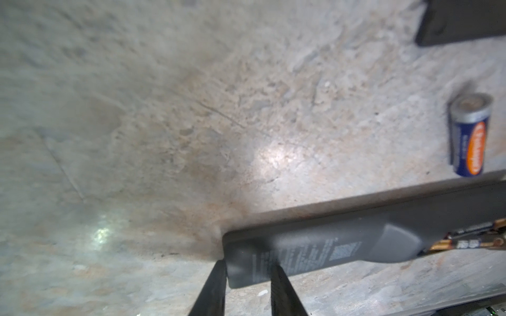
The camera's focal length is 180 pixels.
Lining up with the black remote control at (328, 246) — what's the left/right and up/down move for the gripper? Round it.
right by 4 cm, up by 1 cm
